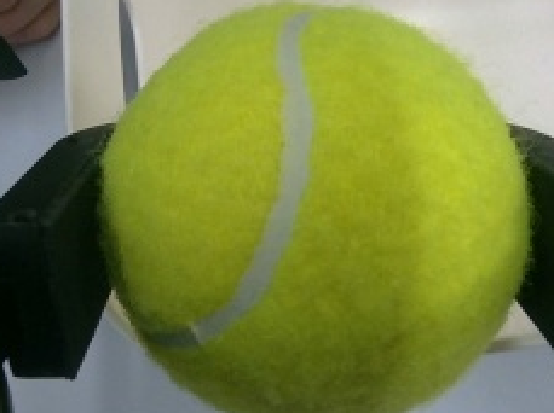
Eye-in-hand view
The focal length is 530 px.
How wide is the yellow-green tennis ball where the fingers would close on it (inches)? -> It's about 2.5 inches across.
